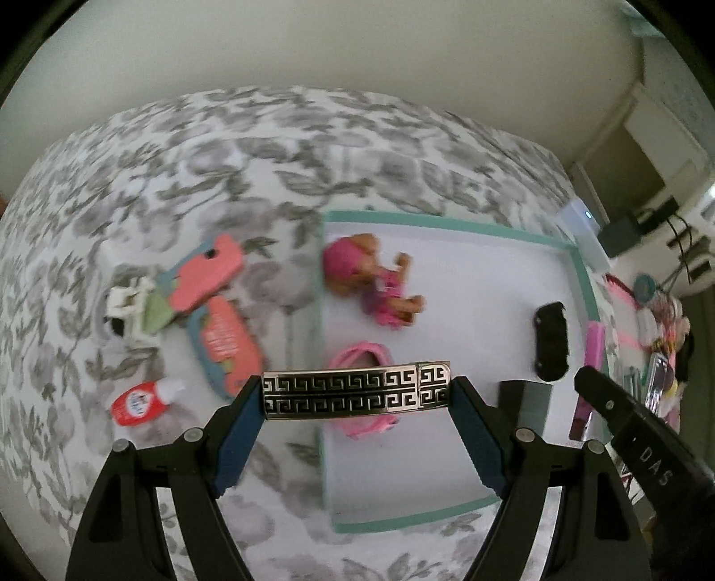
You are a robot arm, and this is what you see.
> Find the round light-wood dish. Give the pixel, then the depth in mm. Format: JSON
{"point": null, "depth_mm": null}
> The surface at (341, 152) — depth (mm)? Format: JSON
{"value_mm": 257}
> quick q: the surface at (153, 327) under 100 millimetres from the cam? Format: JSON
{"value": false}
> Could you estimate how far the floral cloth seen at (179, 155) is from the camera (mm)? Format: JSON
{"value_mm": 246}
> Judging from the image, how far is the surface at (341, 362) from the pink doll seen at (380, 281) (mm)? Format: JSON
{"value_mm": 60}
